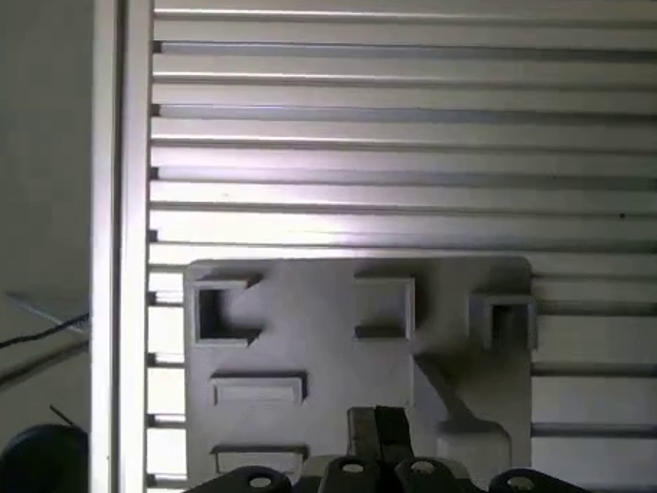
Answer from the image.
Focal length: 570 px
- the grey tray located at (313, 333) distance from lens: 35cm.
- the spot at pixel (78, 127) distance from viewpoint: 115cm.
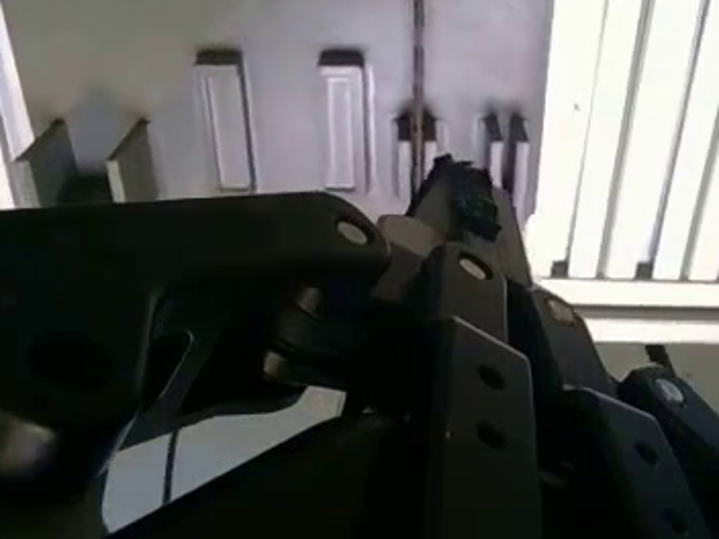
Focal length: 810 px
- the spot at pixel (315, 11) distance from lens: 30cm.
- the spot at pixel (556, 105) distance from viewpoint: 33cm.
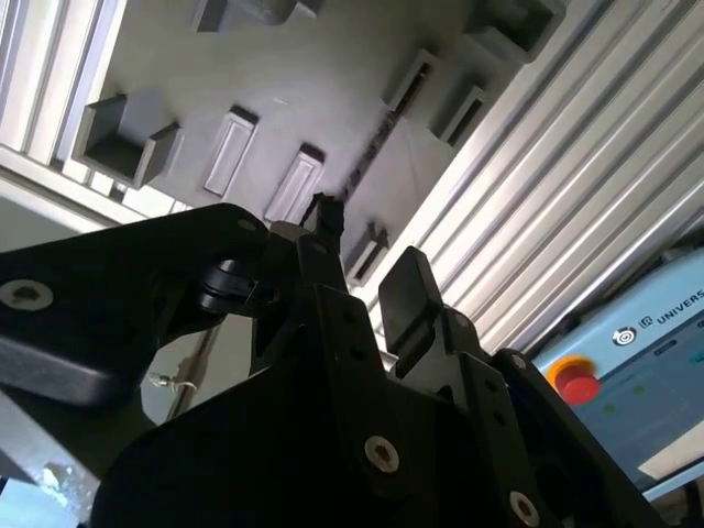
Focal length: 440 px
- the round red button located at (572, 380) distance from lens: 32cm.
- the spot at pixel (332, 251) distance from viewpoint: 12cm.
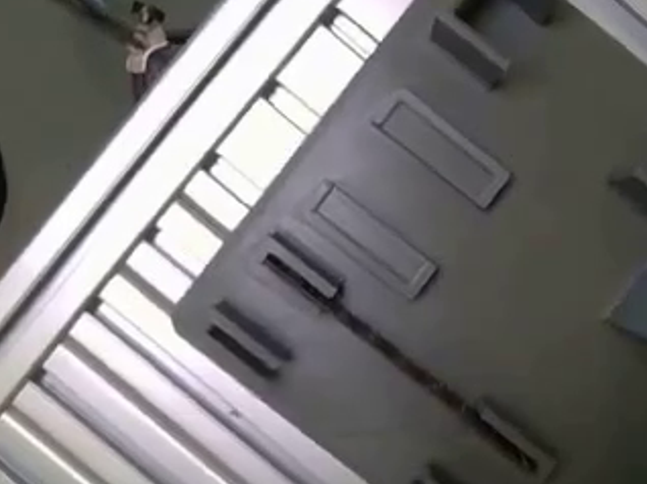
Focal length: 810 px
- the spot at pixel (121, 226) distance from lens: 35cm.
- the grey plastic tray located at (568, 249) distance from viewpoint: 33cm.
